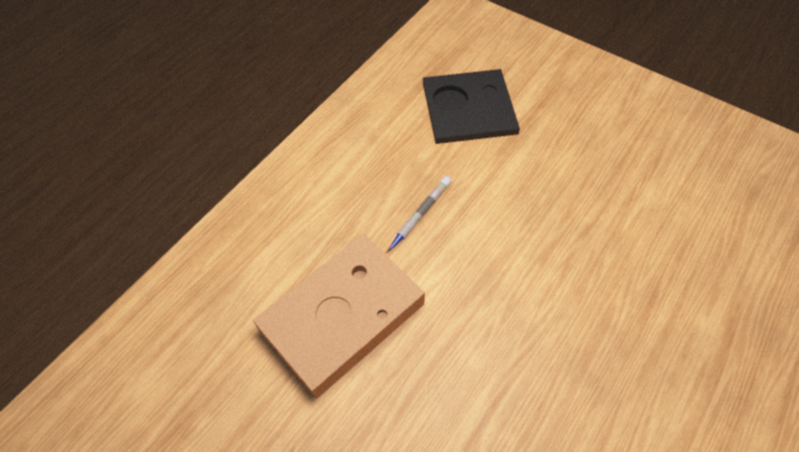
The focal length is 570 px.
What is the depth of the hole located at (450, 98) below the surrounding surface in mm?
9 millimetres
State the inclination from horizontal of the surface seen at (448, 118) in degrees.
0°
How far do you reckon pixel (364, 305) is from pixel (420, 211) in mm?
132 millimetres
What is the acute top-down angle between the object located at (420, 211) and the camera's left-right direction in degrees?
54°
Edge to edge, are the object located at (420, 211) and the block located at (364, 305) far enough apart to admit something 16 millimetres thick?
no
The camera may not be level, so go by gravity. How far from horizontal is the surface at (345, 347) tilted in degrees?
0°
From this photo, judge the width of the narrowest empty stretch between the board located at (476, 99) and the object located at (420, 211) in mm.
53 millimetres
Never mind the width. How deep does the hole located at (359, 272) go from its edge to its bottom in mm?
13 millimetres
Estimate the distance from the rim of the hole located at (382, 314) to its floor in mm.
7 millimetres
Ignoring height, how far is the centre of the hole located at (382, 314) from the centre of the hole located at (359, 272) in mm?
51 millimetres
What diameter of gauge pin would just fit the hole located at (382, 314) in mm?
10 millimetres
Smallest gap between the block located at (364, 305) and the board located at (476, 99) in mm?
160 millimetres
